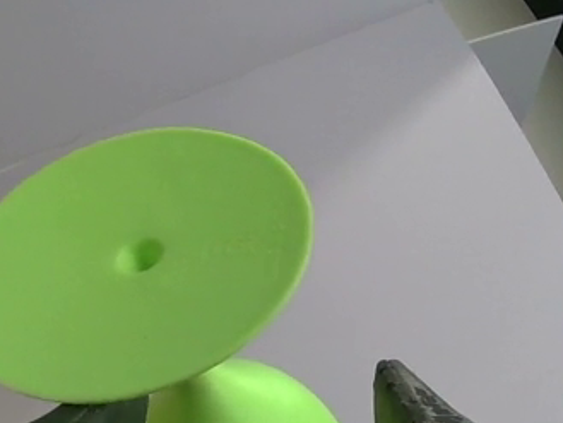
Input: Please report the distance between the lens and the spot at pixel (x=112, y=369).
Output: 10.9 cm
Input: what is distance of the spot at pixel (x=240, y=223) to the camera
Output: 12.5 cm
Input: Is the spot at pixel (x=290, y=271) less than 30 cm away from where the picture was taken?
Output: yes
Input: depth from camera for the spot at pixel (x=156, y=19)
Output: 77.6 cm
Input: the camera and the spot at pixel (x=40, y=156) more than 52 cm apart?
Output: yes
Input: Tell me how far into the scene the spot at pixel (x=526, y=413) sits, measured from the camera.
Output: 73.8 cm
